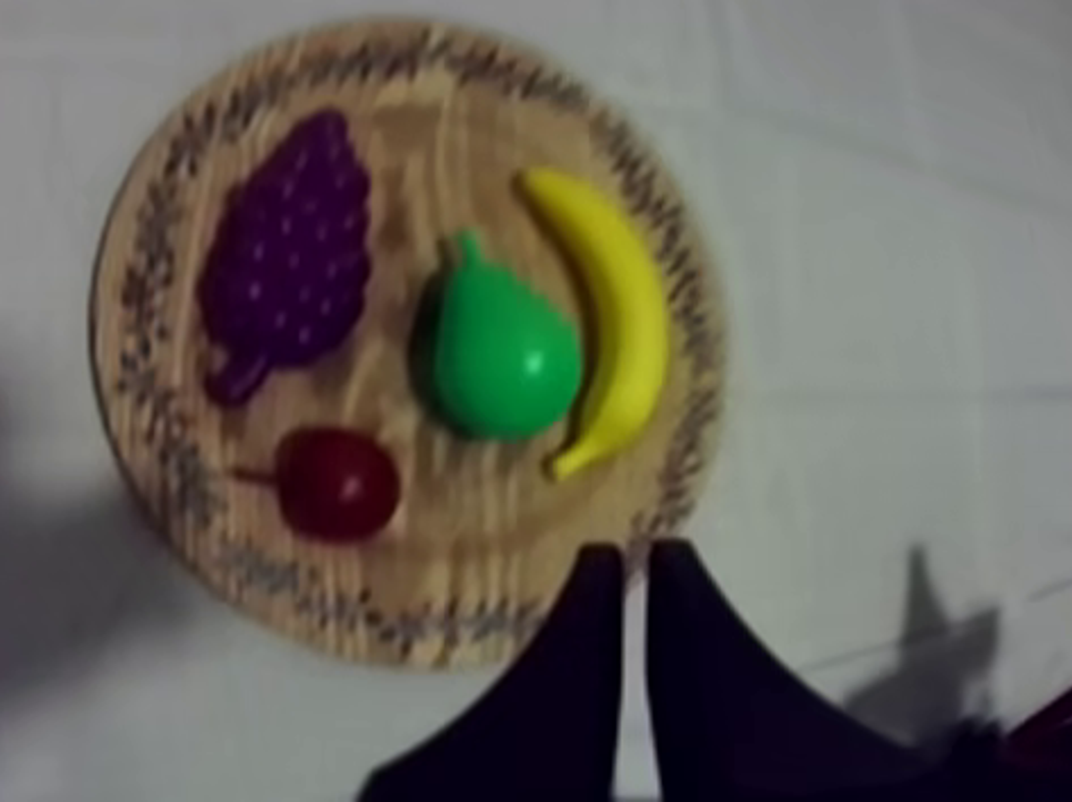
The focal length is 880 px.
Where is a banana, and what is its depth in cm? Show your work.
Position in the image: (590, 227)
Edges: (587, 185), (615, 451)
Size in the image = sqrt((615 - 587)^2 + (451 - 185)^2) = 267 px
Physical size ≈ 13.6 cm
Depth = focal length * physical size / size in the image = 880 * 13.6 / 267 = 44.8 cm
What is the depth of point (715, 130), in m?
0.546
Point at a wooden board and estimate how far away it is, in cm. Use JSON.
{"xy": [431, 596], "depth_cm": 39.3}
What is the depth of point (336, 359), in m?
0.392
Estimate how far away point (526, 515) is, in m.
0.430
